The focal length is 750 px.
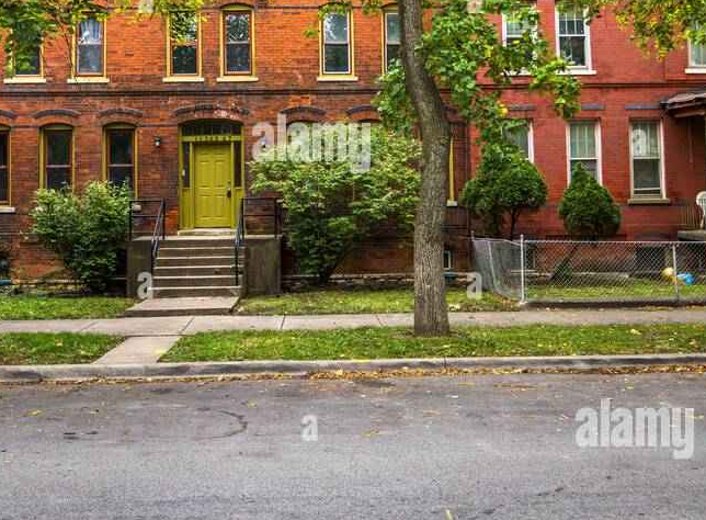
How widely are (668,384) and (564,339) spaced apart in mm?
2298

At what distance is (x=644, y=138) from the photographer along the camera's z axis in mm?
20311

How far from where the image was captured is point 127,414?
7.50m

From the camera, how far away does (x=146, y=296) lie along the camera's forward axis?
1568 cm

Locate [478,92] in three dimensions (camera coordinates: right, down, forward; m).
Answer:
(1.76, -2.38, 10.53)

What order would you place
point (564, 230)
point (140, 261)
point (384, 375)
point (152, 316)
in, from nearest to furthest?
point (384, 375)
point (152, 316)
point (140, 261)
point (564, 230)

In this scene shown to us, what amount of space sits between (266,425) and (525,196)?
40.6 feet

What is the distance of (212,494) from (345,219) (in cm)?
1226

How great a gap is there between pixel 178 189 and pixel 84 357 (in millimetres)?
9462

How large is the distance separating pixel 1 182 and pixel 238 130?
249 inches

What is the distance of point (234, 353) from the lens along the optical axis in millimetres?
10086

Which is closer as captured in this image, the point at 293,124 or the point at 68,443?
the point at 68,443

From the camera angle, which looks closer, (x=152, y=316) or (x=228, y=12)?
(x=152, y=316)

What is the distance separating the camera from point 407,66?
1101cm

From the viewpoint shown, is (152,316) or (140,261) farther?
(140,261)

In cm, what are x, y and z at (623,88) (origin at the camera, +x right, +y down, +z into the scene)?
(719, -463, 2015)

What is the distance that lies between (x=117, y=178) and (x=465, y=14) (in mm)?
11597

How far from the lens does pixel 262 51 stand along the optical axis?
19.1 metres

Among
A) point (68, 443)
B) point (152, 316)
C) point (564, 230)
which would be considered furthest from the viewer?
point (564, 230)

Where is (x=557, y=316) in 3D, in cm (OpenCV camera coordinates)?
(353, 94, 1338)

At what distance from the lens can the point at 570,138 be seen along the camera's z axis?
20168mm

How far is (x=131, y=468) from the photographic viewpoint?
568 cm

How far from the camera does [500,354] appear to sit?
10057mm
